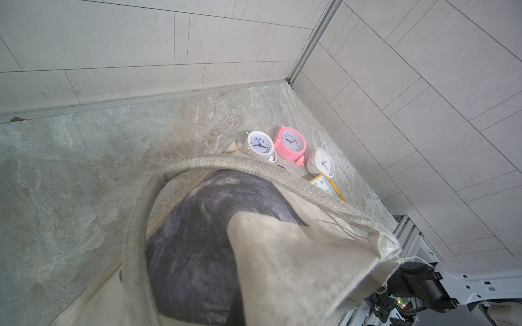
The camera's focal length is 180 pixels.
Query: I'd like to know the width of the pink clock @ <289, 140>. [cm] A rough figure will do.
Result: 11 cm
Query: Give the 3D distance separating the pink clock @ <289, 140> and the white alarm clock @ <319, 163>. [cm] A rough figure will do.
Result: 12 cm
